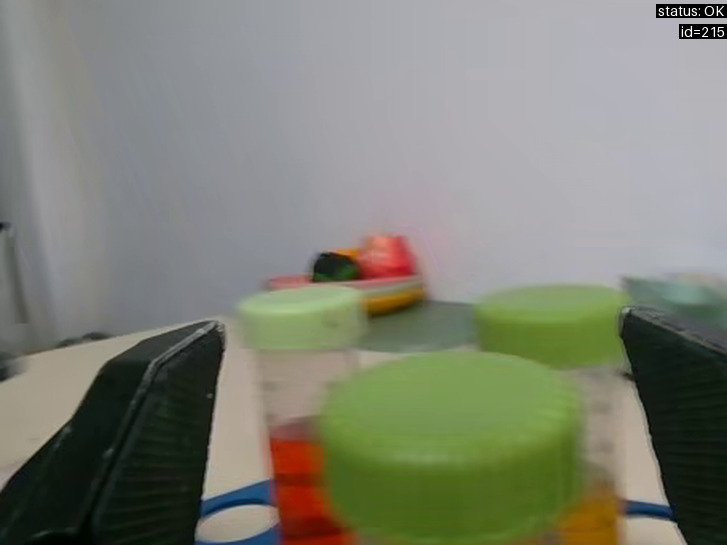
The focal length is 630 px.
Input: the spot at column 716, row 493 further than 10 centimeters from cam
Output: no
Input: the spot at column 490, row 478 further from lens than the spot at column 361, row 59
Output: no
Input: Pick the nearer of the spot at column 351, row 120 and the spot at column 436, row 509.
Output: the spot at column 436, row 509
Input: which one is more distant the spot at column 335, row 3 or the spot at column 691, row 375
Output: the spot at column 335, row 3
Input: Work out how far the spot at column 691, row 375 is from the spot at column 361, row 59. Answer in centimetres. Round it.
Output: about 78 centimeters
